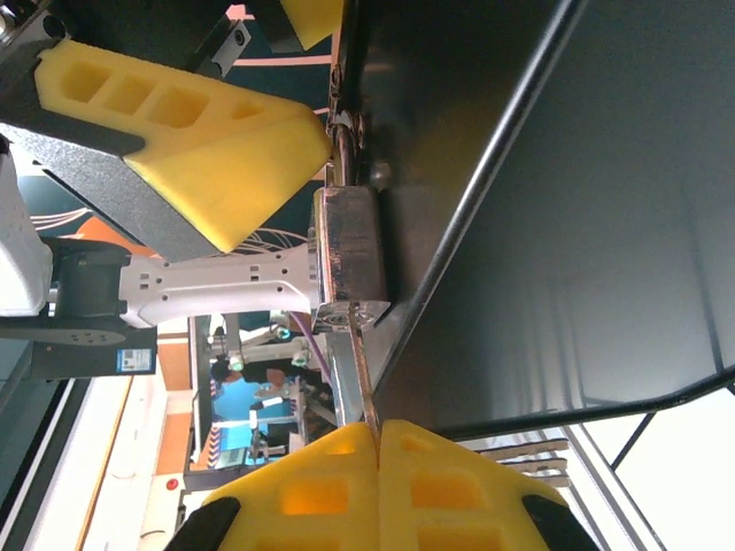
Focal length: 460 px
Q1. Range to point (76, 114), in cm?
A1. 9.5 cm

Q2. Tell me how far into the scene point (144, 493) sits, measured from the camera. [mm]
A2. 3605 mm

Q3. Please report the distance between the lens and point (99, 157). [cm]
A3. 9.3 cm

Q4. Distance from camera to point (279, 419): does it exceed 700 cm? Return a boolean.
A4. false

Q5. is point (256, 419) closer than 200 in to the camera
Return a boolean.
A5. true

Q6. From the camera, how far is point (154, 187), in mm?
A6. 97 mm

